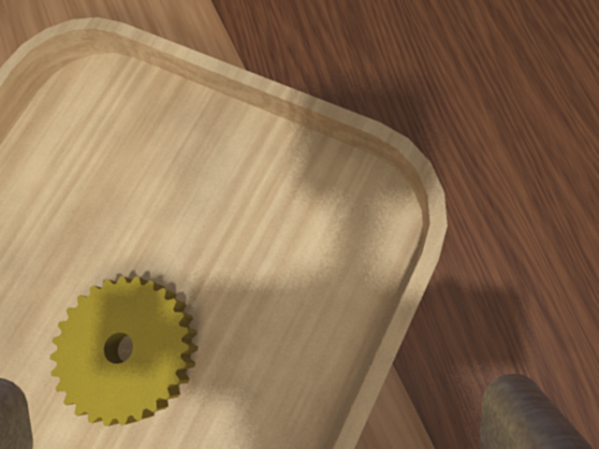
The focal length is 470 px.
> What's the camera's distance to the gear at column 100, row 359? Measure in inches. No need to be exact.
7 inches
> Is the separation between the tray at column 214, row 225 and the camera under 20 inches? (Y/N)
Y
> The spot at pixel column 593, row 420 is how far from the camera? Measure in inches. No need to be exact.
7 inches
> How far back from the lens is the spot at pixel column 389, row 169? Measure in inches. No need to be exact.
8 inches
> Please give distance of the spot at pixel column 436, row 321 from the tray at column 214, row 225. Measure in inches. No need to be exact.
4 inches
